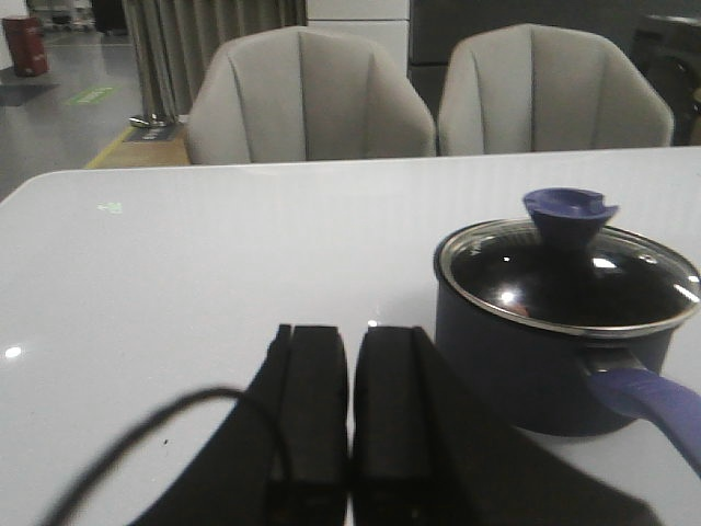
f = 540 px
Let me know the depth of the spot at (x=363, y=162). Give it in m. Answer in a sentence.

The camera is separated from the spot at (x=363, y=162) by 0.869 metres.

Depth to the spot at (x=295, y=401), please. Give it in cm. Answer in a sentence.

The distance between the lens and the spot at (x=295, y=401) is 9.0 centimetres.

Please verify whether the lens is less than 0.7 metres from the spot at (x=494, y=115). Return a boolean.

False

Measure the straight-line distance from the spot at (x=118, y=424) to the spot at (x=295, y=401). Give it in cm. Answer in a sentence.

Going straight from the spot at (x=118, y=424) to the spot at (x=295, y=401) covers 33.5 centimetres.

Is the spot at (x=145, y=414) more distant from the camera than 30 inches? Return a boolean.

False

